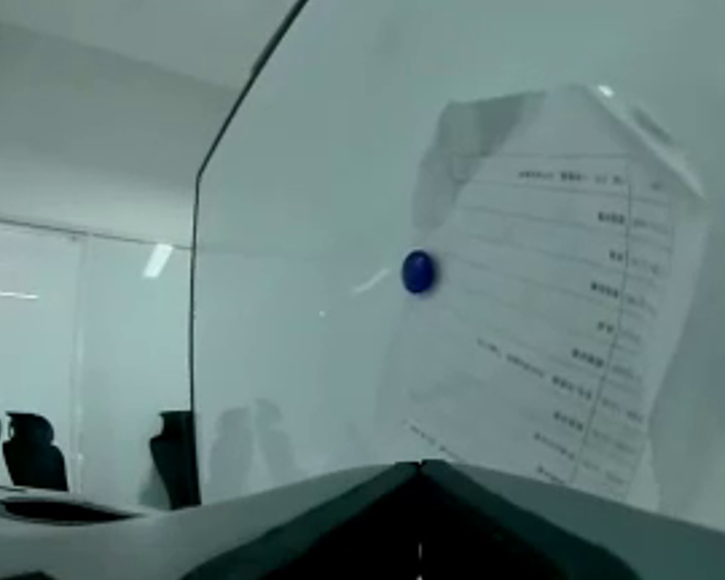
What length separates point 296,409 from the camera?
1.409ft

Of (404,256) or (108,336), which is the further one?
(108,336)

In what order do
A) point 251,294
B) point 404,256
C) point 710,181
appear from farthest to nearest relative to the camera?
1. point 251,294
2. point 404,256
3. point 710,181

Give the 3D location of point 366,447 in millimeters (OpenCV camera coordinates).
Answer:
(1, 127, 320)

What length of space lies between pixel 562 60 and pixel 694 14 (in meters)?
0.077

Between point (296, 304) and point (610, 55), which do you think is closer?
point (610, 55)

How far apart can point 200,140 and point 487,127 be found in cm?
362.1

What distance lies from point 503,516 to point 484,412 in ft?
0.514

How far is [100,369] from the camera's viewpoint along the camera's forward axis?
2.589m

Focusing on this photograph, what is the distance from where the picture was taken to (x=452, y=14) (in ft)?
0.899

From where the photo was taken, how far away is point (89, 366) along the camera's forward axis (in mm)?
2557

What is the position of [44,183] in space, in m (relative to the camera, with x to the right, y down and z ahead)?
(-2.364, -0.735, 2.598)

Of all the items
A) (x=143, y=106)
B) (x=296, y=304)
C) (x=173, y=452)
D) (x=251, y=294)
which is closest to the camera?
(x=296, y=304)

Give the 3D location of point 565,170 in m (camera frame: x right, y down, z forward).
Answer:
(0.104, -0.062, 0.188)

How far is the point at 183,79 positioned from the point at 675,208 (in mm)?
4065

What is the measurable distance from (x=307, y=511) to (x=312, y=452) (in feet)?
1.104

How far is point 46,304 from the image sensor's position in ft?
8.164

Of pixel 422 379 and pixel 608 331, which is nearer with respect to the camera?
pixel 608 331

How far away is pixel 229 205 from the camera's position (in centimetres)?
72.2

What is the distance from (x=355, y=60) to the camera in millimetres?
394

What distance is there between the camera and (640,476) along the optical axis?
14.6 centimetres

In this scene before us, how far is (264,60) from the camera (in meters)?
0.667

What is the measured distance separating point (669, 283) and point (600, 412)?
6.7cm
